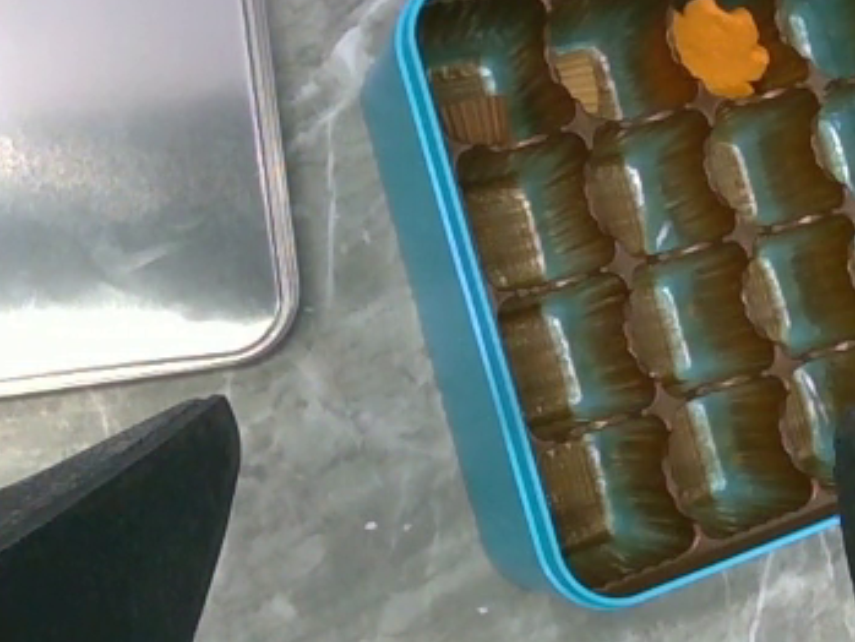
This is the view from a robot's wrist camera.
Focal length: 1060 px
Is the orange flower-shaped cookie narrow enough for gripper fingers that max out at 2 cm?

Nope

camera fixed. does the teal tin at pixel (802, 287) move left or right to get centred horizontally?

left

In image coordinates, must the orange flower-shaped cookie move up or down to reach the teal tin at pixel (802, 287)?

down

